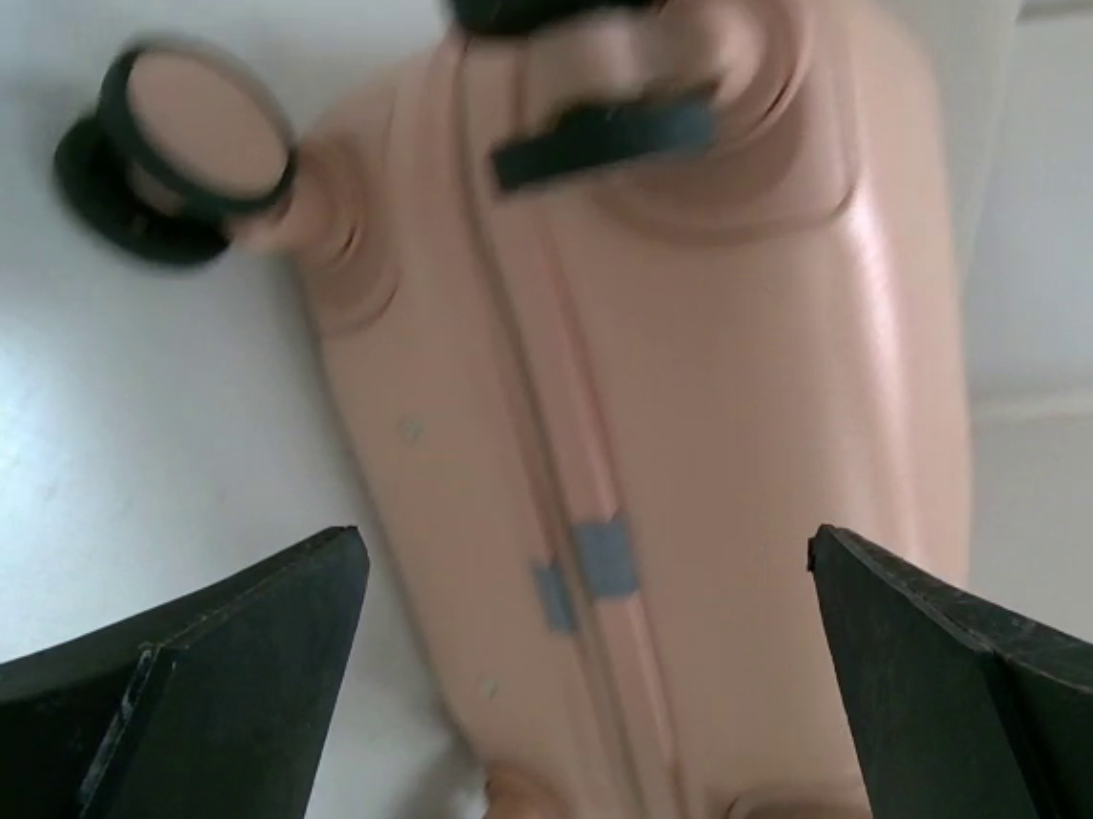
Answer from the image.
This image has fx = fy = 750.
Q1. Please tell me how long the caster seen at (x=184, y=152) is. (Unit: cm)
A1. I'd say 7cm.

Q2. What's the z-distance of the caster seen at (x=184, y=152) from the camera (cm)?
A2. The depth is 22cm.

